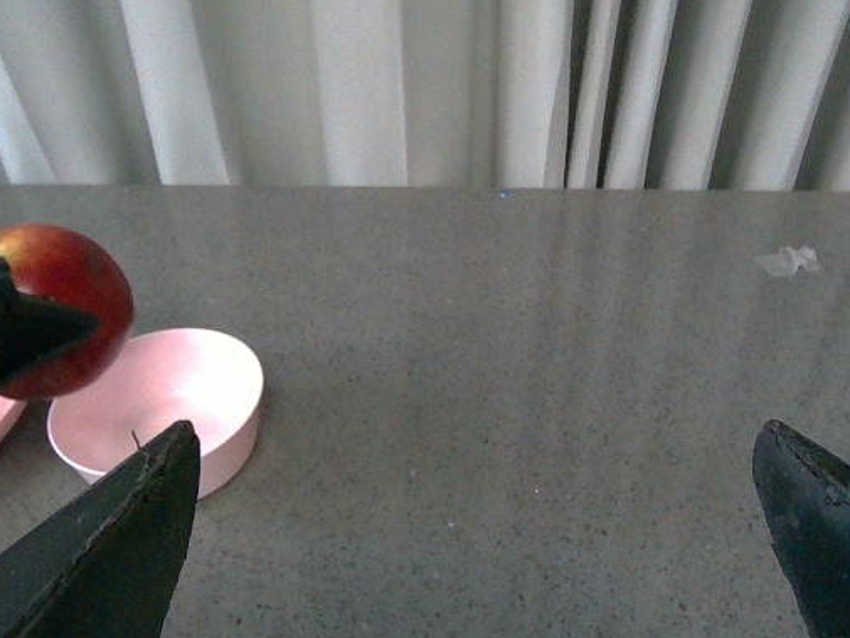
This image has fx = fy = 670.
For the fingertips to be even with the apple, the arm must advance 0.19m.
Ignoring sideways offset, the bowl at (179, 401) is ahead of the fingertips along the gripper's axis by 0.26m.
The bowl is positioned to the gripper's left.
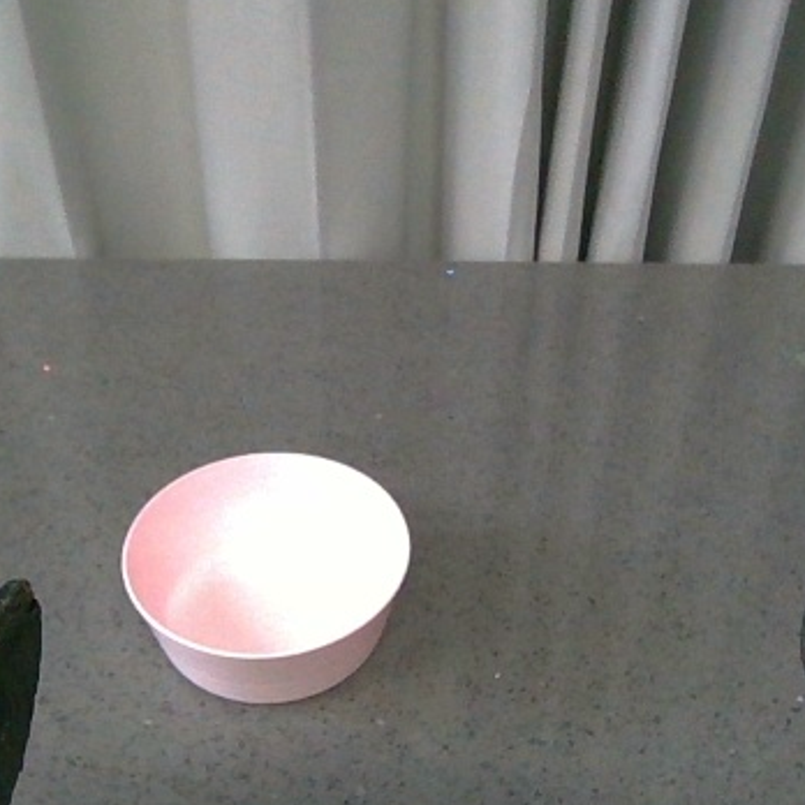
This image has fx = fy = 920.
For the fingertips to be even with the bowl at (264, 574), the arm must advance 0.26m.
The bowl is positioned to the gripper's left.
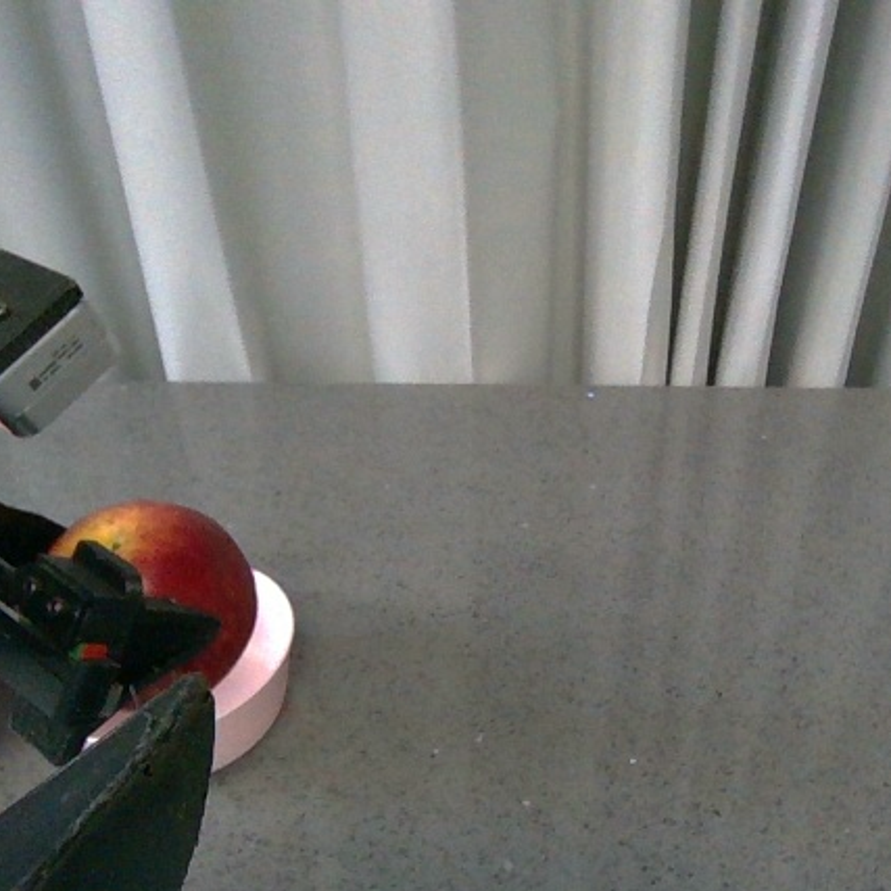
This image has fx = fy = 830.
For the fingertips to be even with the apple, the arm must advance 0.18m.
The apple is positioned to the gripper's left.
